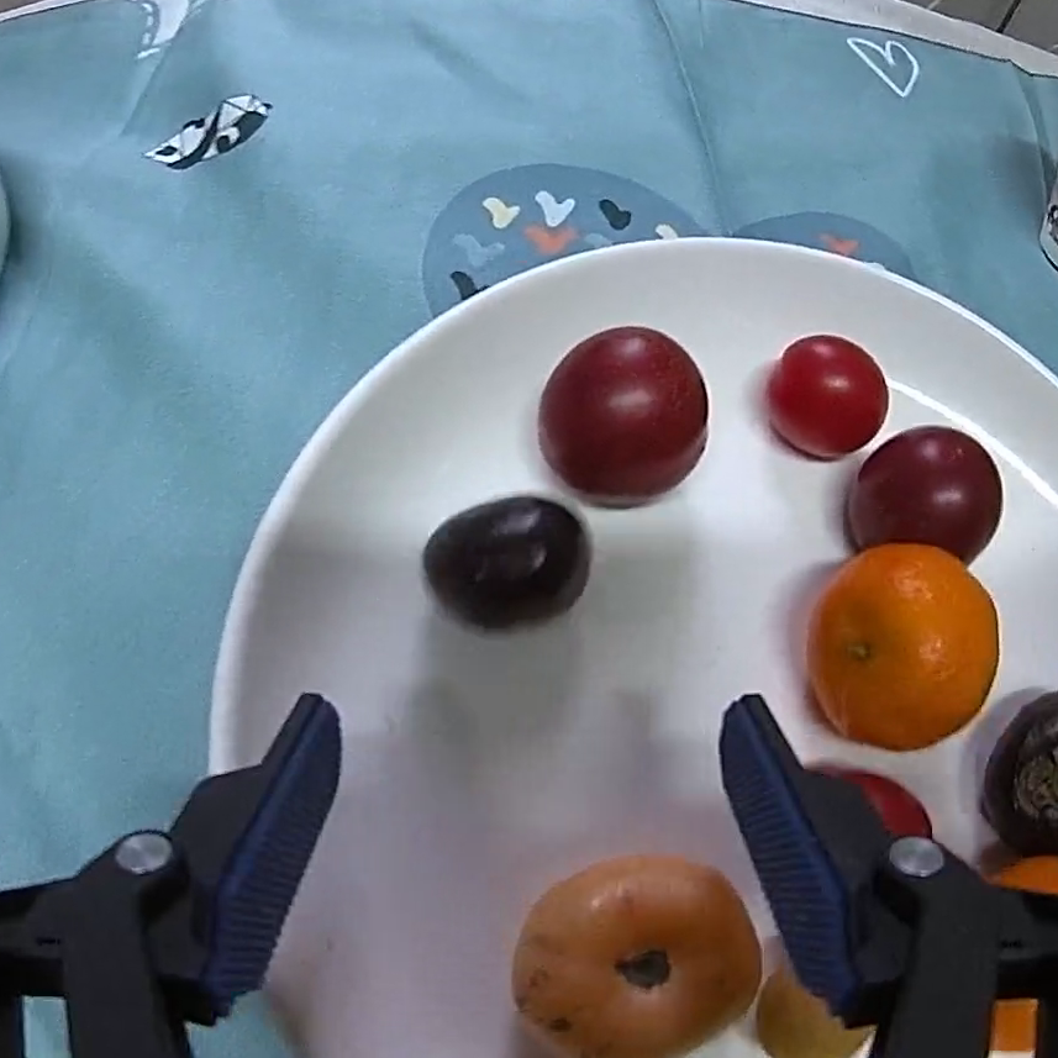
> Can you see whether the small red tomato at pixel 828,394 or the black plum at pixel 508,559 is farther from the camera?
the small red tomato
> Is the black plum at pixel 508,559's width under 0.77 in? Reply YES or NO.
NO
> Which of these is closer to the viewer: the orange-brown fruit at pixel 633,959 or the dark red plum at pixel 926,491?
the orange-brown fruit
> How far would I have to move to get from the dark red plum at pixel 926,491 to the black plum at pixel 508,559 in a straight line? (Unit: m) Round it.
0.10 m
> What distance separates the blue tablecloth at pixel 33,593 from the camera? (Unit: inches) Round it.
6 in
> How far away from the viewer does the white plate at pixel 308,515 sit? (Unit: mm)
152 mm
